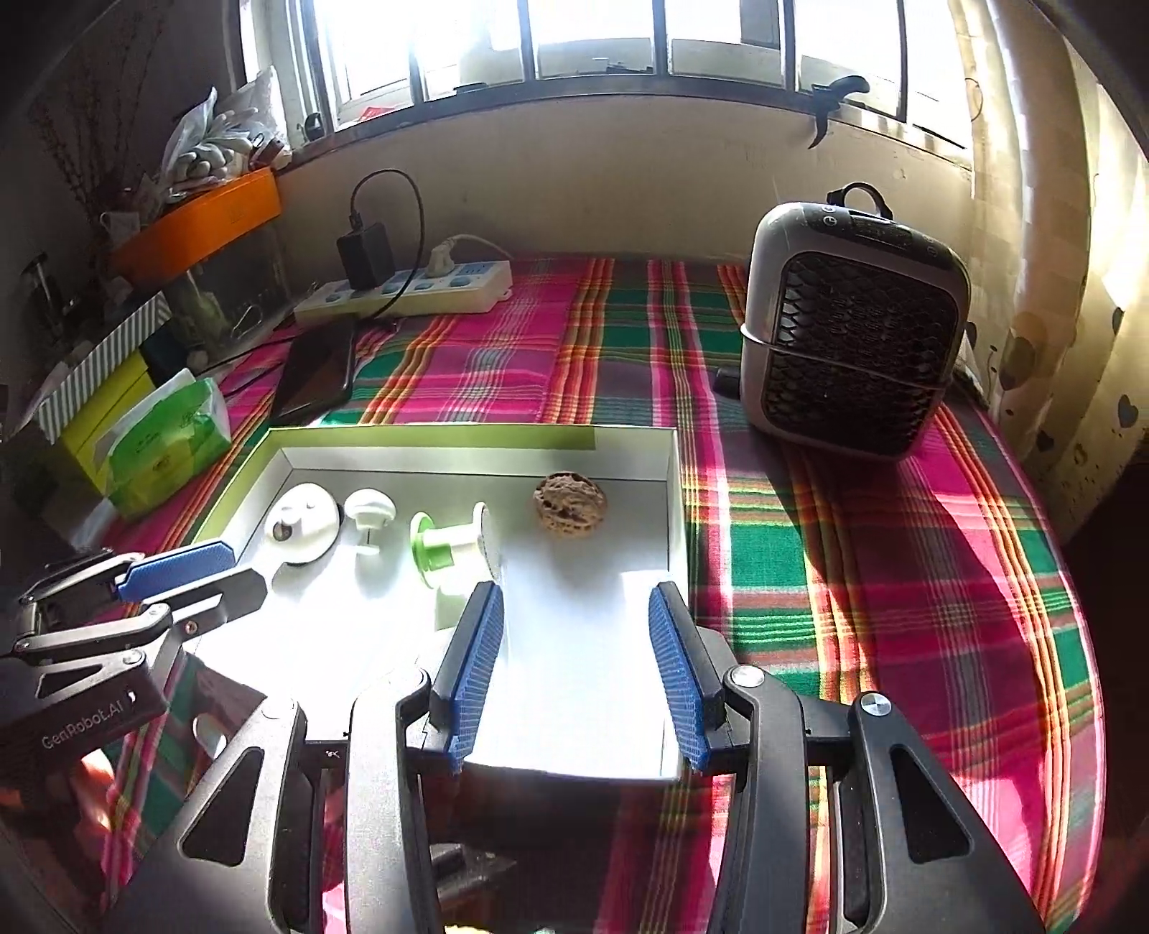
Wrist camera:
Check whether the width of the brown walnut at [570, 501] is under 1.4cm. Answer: no
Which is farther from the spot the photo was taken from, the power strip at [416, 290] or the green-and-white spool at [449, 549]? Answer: the power strip
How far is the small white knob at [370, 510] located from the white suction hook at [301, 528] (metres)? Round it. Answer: around 0.04m
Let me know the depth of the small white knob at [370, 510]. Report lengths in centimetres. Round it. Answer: around 20cm
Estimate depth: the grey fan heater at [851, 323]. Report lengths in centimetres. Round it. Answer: around 17cm
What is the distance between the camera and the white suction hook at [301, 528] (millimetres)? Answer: around 196mm
